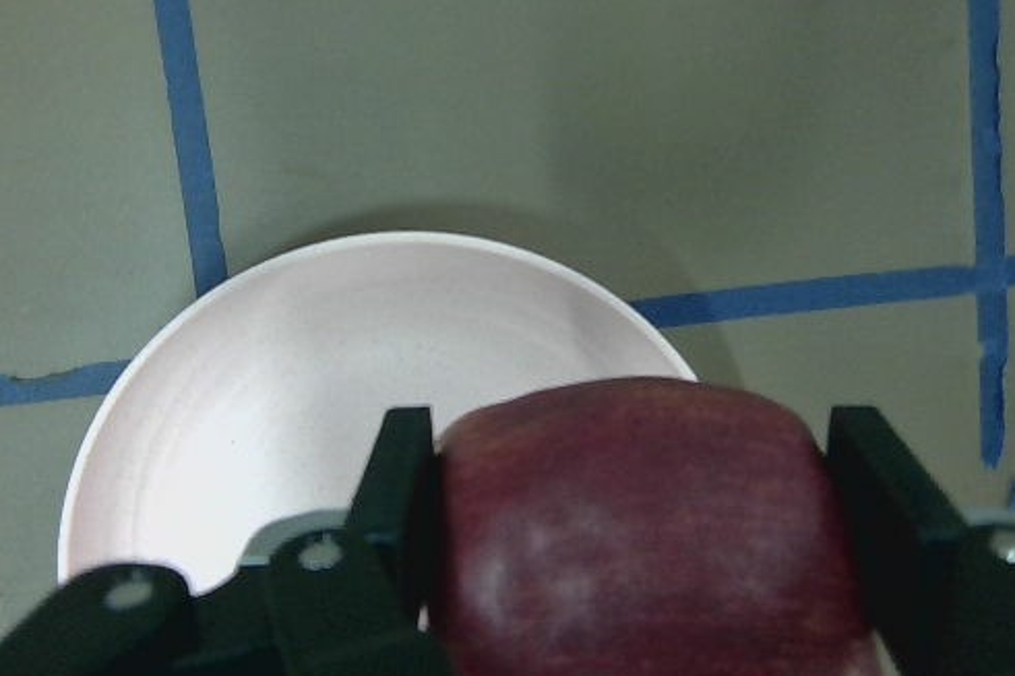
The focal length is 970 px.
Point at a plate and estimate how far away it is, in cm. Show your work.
Location: (240, 422)
Edges: (65, 502), (579, 275)
Size in pixels = sqrt((579 - 65)^2 + (502 - 275)^2) = 562 px
Actual size ≈ 15.5 cm
Depth = focal length * actual size / size in pixels = 970 * 15.5 / 562 = 26.8 cm
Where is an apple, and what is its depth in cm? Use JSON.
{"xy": [650, 567], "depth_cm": 13.4}
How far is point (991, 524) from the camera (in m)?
0.110
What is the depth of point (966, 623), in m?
0.091
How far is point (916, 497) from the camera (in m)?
0.120
